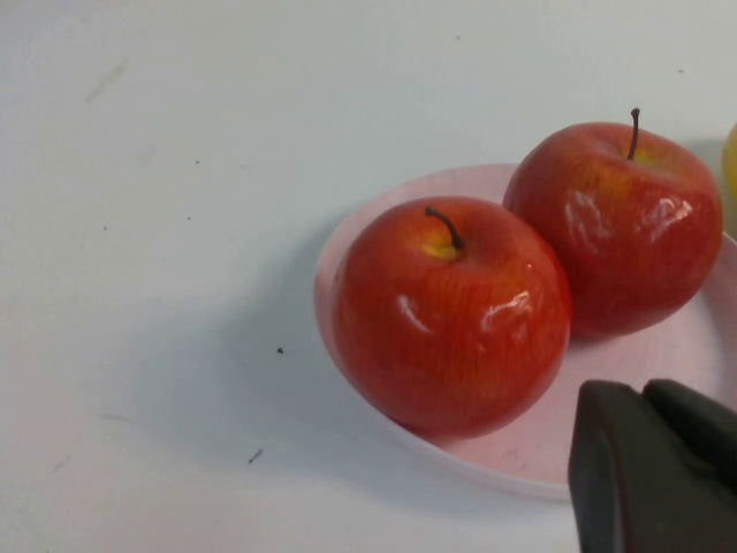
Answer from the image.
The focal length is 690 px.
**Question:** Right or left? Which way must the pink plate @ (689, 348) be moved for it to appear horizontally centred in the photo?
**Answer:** left

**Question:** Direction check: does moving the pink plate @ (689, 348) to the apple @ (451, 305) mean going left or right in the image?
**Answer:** left

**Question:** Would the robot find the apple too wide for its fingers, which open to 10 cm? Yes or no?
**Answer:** no

